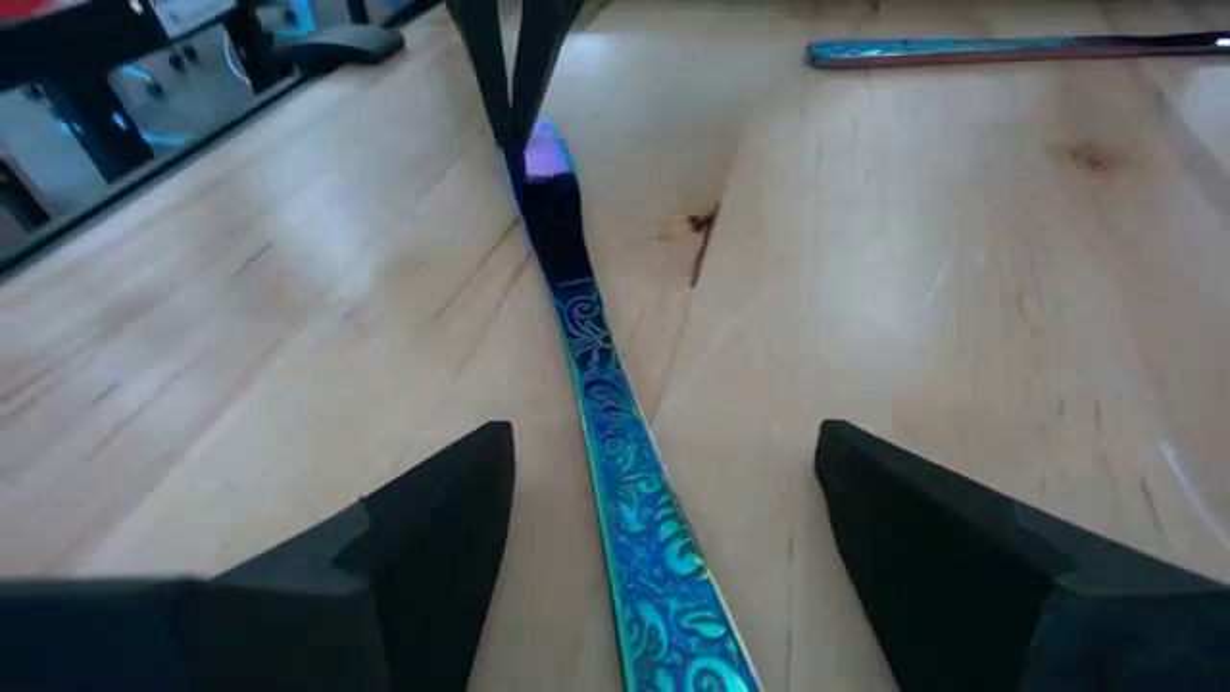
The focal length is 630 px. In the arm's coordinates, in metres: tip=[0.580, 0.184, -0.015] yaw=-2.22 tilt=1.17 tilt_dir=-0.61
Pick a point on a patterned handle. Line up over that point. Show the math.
Patterned handle: pixel (644, 510)
Where the gripper would land: (672, 448)
Offset right in the image: about -0.005 m
Offset up in the image: about -0.016 m
Image right, in the arm's axes = (cos(yaw), sin(yaw)) = (cos(-2.22), sin(-2.22)) = (-0.605, -0.797)
Image up, in the arm's axes = (-sin(yaw), cos(yaw)) = (0.797, -0.605)
Move = offset right * image right + offset up * image up = -0.005 * (-0.605, -0.797) + (-0.016) * (0.797, -0.605) = (-0.010, 0.014) m
Goal = tip + move = (0.580, 0.184) + (-0.010, 0.014) = (0.570, 0.198) m
Length of the move = sqrt((-0.010)^2 + 0.014^2) = 0.017 m
Already lined up (within 0.02 m)? 0.017 < 0.02, so yes
